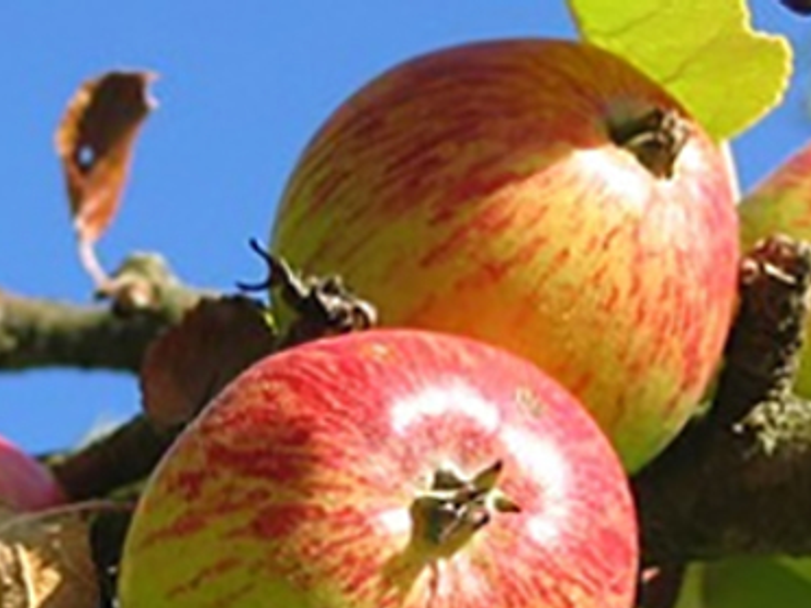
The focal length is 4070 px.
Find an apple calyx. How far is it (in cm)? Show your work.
Location: (458, 506)
Edge pixels: (413, 532), (500, 476)
Apparent span = √((500 − 413)² + (532 − 476)²) = 103 px
Actual span ≈ 1.4 cm
Depth = focal length × actual span / apparent span = 4070 × 1.4 / 103 = 55.3 cm
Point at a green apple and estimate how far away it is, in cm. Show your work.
Location: (533, 223)
Edge pixels: (328, 123), (729, 319)
Apparent span = √((729 − 328)² + (319 − 123)²) = 446 px
Actual span ≈ 6.6 cm
Depth = focal length × actual span / apparent span = 4070 × 6.6 / 446 = 60.2 cm
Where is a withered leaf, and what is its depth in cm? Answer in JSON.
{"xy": [16, 596], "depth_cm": 57.3}
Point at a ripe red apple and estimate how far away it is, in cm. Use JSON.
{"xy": [378, 578], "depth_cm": 53.6}
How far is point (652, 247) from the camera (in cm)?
59.6
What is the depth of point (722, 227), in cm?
61.0
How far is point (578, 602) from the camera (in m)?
0.545
